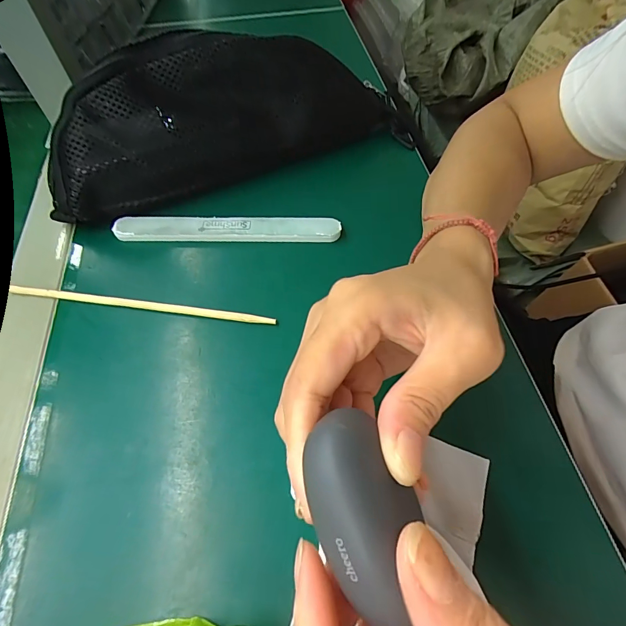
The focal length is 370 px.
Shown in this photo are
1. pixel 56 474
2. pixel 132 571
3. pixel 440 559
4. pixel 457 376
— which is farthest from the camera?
pixel 56 474

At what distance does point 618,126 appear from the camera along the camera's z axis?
0.745 ft

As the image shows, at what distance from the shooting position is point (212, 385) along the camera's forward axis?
227 mm

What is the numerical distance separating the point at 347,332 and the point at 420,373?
0.031 m

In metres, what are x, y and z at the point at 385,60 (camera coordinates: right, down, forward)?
(0.279, -0.976, 1.425)

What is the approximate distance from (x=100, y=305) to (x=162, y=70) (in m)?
0.177

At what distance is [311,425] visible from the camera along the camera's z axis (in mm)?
130

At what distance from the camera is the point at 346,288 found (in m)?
0.143

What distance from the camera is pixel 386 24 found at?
1.406 metres

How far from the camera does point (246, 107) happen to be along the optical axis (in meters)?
0.300

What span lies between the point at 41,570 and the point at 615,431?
0.404 meters

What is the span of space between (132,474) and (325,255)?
0.617 ft

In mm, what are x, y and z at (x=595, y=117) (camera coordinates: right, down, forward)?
(179, -124, 233)

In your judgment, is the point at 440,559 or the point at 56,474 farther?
the point at 56,474

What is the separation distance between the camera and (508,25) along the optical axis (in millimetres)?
930

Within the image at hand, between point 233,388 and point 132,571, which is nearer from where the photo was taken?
point 132,571

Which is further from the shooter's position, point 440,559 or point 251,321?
point 251,321

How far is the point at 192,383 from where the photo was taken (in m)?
0.227

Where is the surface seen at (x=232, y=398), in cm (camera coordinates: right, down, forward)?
(-4.9, 5.2, 22.2)

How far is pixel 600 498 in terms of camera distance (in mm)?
321

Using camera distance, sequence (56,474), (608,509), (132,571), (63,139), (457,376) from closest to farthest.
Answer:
(457,376) < (132,571) < (56,474) < (63,139) < (608,509)

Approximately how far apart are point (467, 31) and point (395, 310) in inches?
46.24

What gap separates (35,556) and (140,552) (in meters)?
0.051
